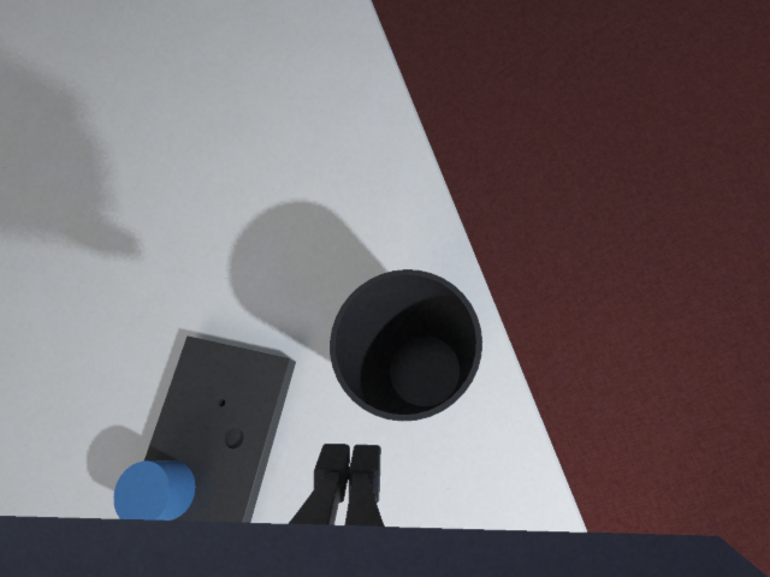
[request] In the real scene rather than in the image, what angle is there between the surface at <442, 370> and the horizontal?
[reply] 0°
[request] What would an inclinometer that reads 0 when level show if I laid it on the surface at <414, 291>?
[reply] 83°
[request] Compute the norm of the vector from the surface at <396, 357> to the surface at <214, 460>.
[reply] 14 cm
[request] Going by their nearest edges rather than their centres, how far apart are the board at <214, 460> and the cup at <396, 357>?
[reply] 6 cm
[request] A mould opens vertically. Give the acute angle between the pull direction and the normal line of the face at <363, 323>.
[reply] 83°
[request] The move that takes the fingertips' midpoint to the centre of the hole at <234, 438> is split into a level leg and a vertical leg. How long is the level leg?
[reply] 12 cm
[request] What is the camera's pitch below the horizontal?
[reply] 70°
